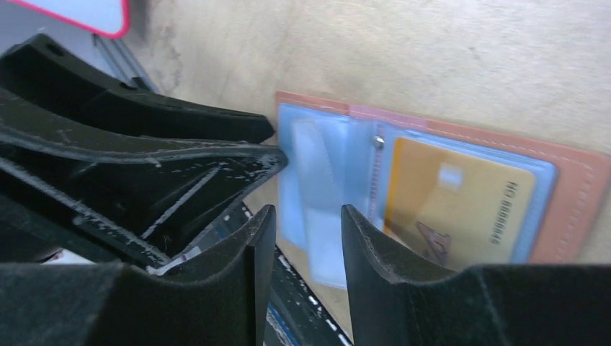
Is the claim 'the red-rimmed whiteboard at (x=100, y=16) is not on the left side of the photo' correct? No
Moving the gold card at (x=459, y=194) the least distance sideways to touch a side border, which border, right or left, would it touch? Right
